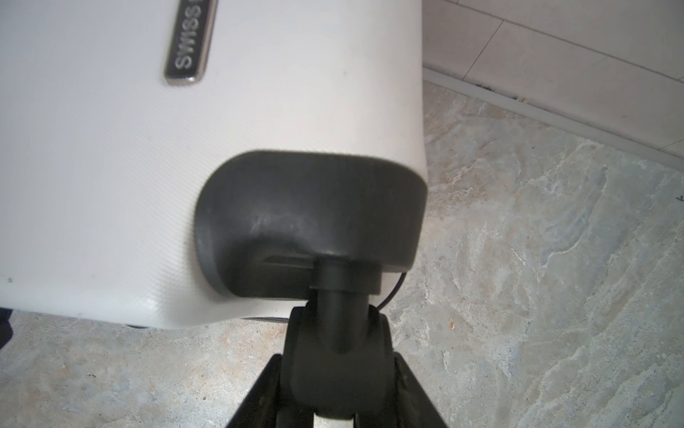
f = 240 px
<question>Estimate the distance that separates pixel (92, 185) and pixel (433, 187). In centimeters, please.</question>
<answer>34.6 cm.</answer>
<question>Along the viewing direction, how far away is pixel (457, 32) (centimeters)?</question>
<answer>32.1 cm.</answer>
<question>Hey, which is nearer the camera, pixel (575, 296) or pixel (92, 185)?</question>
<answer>Pixel (92, 185).</answer>
